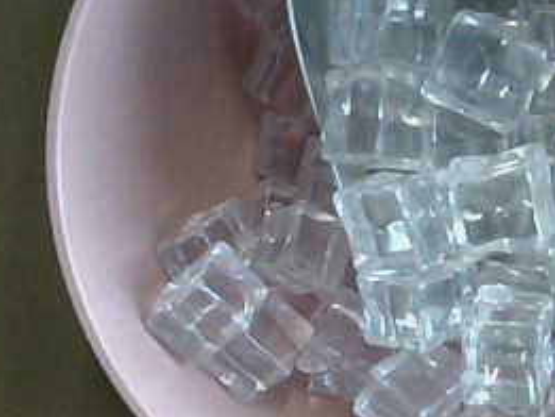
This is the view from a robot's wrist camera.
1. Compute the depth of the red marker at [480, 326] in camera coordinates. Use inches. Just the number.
no red marker in view
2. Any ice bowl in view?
yes
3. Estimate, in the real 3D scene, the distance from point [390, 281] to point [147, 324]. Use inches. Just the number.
2.7
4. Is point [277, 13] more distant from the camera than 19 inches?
no
